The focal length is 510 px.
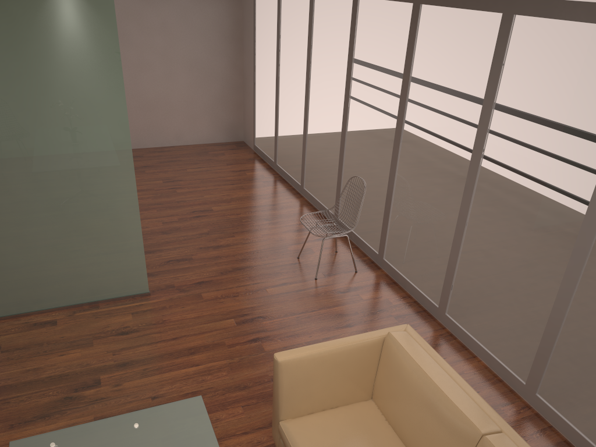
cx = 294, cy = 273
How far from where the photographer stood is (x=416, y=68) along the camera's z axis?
420cm

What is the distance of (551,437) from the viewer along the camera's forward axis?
3.36m

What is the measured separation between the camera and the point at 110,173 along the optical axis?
157 inches

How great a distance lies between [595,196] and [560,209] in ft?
0.81

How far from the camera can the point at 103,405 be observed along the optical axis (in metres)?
3.45

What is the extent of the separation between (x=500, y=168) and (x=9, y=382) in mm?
3722

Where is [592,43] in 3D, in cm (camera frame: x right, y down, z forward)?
(161, -124, 277)

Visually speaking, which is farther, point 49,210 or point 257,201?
point 257,201

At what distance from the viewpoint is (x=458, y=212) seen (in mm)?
3988

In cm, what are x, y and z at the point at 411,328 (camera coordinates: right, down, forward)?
(68, 32, 300)

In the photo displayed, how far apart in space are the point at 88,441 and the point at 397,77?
146 inches

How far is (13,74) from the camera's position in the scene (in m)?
3.44

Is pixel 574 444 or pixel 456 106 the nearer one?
pixel 574 444

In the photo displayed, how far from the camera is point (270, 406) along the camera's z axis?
3505 mm

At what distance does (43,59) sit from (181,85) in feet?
16.1

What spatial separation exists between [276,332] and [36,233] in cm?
204

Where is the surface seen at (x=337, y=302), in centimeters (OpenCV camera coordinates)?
(39, 27, 465)

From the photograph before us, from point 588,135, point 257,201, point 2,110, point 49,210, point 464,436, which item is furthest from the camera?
point 257,201

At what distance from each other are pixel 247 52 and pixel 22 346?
19.4ft

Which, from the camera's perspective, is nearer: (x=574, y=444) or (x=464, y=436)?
(x=464, y=436)

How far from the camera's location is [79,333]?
4.12 m

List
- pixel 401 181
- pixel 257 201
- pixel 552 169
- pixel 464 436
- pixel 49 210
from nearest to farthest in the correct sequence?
1. pixel 464 436
2. pixel 552 169
3. pixel 49 210
4. pixel 401 181
5. pixel 257 201

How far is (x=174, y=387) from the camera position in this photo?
11.9 ft
